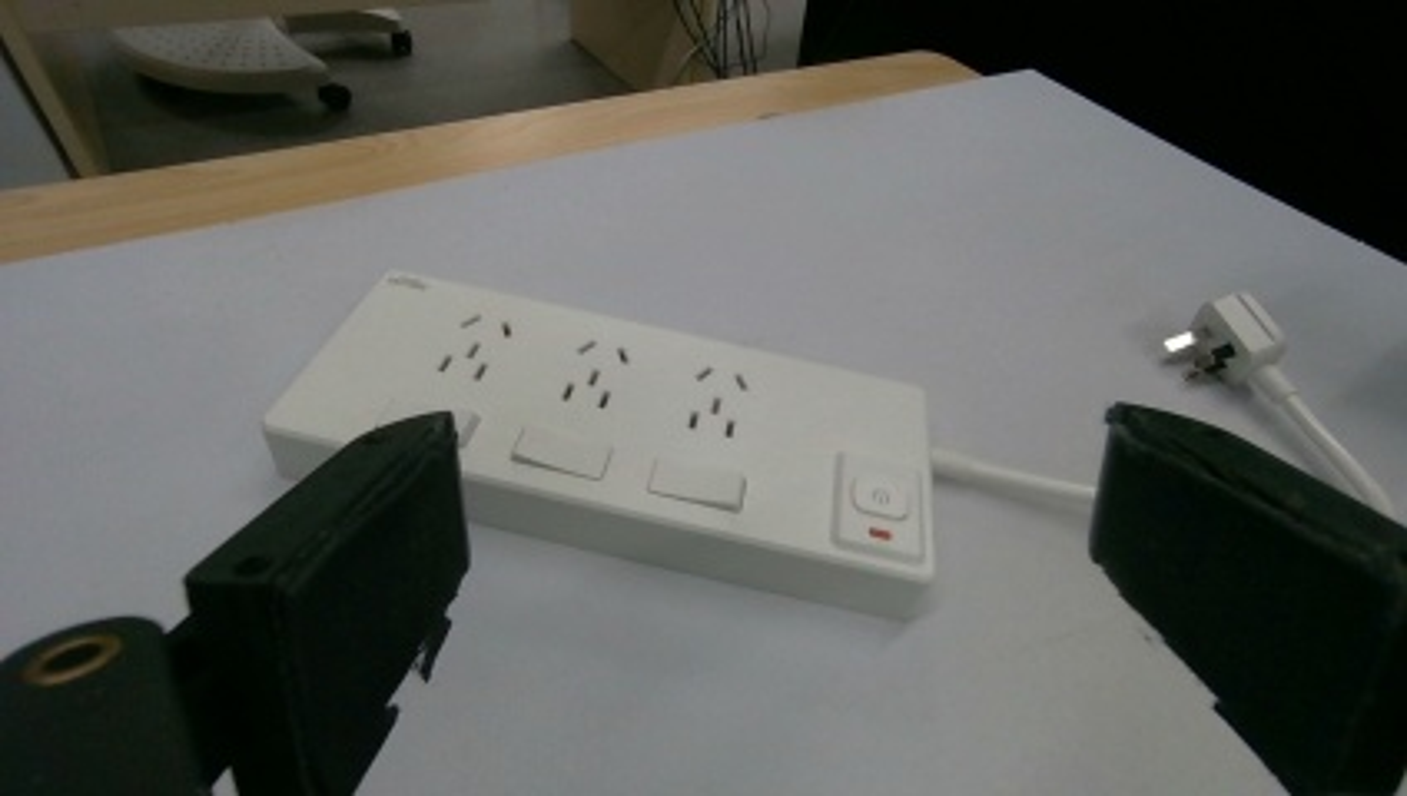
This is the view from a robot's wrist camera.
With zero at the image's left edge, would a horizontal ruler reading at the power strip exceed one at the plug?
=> no
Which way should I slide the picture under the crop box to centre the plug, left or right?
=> left
